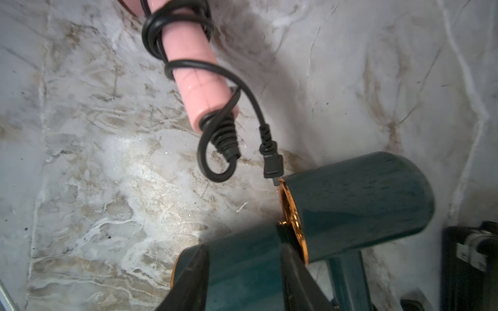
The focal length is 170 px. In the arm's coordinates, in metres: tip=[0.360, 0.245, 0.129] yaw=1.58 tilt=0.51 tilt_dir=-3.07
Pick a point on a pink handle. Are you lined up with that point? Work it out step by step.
Pink handle: pixel (205, 91)
Spot straight below the gripper: (249, 204)
Error right in the picture ≈ -0.030 m
Error up in the picture ≈ 0.092 m
Picture right, in the arm's axes = (cos(yaw), sin(yaw)) = (cos(1.58), sin(1.58)) = (-0.009, 1.000)
Picture up, in the arm's axes = (-sin(yaw), cos(yaw)) = (-1.000, -0.009)
Move = error right * picture right + error up * picture up = -0.030 * (-0.009, 1.000) + 0.092 * (-1.000, -0.009) = (-0.092, -0.031) m
New position = tip + move = (0.360, 0.245) + (-0.092, -0.031) = (0.268, 0.214) m
Length of the move = sqrt((-0.092)^2 + (-0.031)^2) = 0.097 m
Lined up (within 0.02 m)? 0.097 >= 0.02, so no
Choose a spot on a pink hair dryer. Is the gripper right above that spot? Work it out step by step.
Pink hair dryer: pixel (177, 29)
Spot straight below the gripper: (249, 204)
Error right in the picture ≈ -0.054 m
Error up in the picture ≈ 0.139 m
Picture right, in the arm's axes = (cos(yaw), sin(yaw)) = (cos(1.58), sin(1.58)) = (-0.009, 1.000)
Picture up, in the arm's axes = (-sin(yaw), cos(yaw)) = (-1.000, -0.009)
Move = error right * picture right + error up * picture up = -0.054 * (-0.009, 1.000) + 0.139 * (-1.000, -0.009) = (-0.139, -0.055) m
New position = tip + move = (0.360, 0.245) + (-0.139, -0.055) = (0.221, 0.190) m
Length of the move = sqrt((-0.139)^2 + (-0.055)^2) = 0.149 m
Lined up (within 0.02 m)? 0.149 >= 0.02, so no
